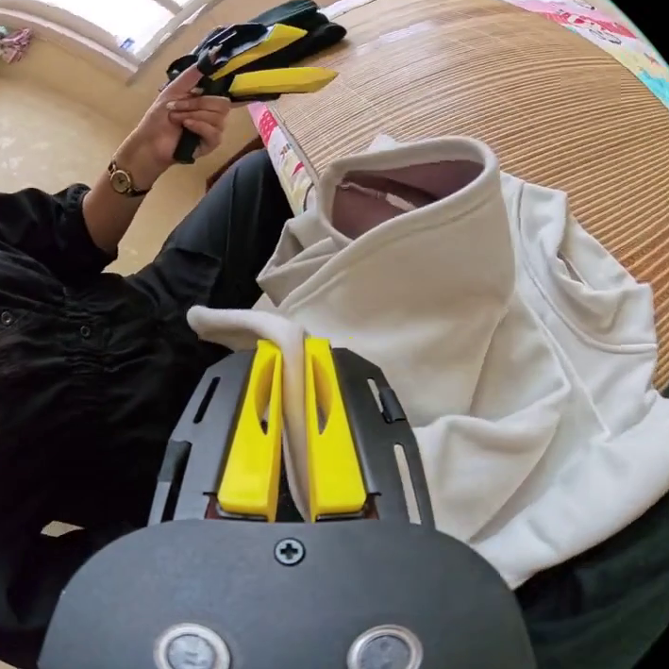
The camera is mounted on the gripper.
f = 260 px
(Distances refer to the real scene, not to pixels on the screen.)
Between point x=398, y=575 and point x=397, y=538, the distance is 8 mm.
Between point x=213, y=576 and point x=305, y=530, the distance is 21 mm.
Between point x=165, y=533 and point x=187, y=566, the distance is 9 mm.
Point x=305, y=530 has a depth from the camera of 46 mm.
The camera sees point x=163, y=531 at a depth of 39 mm.
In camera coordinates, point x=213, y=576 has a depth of 34 mm.
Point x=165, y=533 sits 38 mm from the camera.
